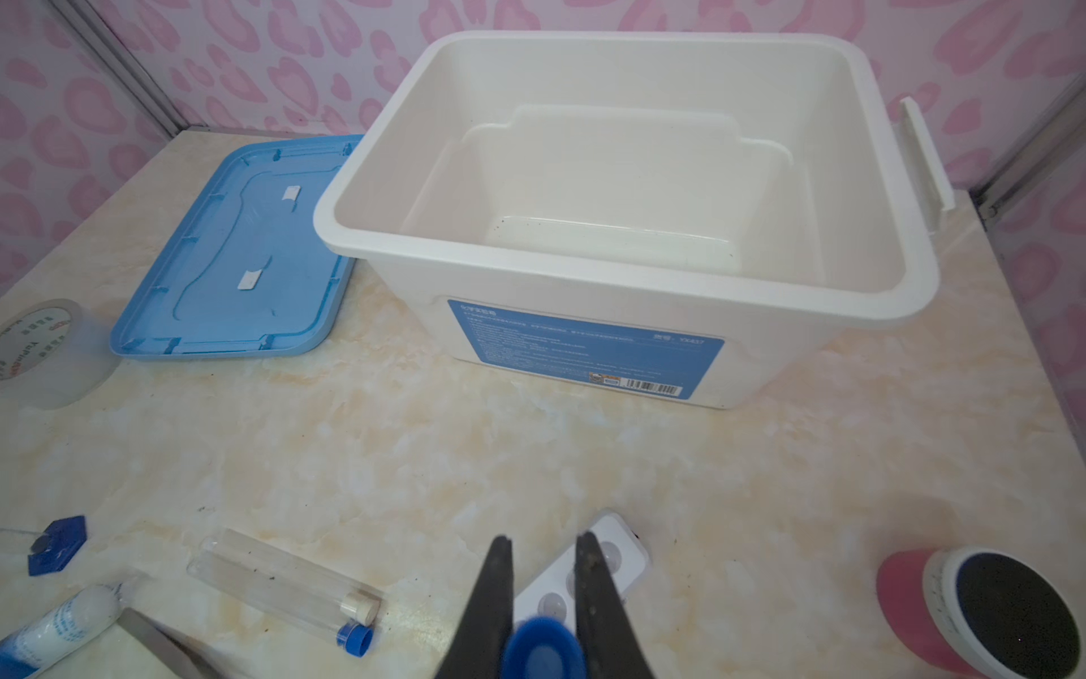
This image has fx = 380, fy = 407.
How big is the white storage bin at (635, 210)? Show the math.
Real size ≈ 32.1 cm
Edge pixels: (315, 216), (925, 223)
Size in the image = √((925 - 315)² + (223 - 216)²) = 610 px
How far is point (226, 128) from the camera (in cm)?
65.9
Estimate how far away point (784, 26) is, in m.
0.38
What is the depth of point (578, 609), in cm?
7.9
